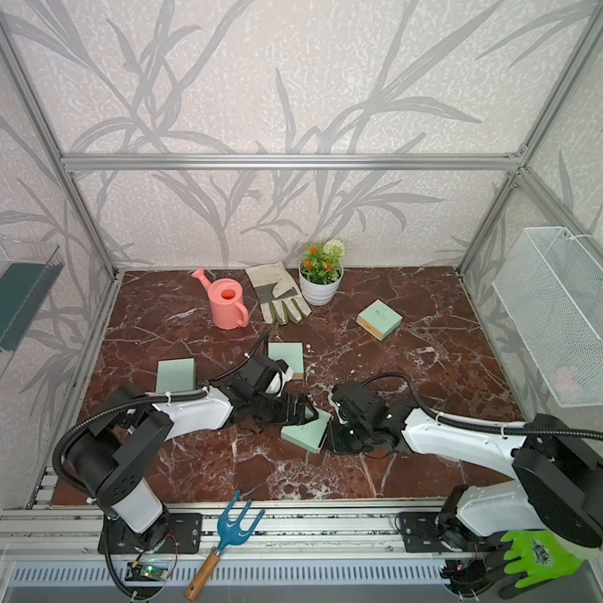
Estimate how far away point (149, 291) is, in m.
1.18
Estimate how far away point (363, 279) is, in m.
1.21
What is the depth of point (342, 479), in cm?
82.3
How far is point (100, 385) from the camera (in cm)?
97.2
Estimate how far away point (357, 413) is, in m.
0.70
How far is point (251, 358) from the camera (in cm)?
73.1
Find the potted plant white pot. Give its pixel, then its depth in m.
(321, 270), 1.024 m
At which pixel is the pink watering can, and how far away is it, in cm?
(228, 311), 102.3 cm
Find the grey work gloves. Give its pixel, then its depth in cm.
(281, 303), 113.0 cm
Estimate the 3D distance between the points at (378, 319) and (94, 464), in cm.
81.8
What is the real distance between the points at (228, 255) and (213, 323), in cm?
26.6
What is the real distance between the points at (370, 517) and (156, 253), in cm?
96.1
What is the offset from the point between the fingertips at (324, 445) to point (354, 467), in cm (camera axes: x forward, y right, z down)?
-1.9, 6.5, 4.2
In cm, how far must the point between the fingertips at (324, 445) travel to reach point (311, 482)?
8.6
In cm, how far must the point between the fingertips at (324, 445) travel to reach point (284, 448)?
9.4
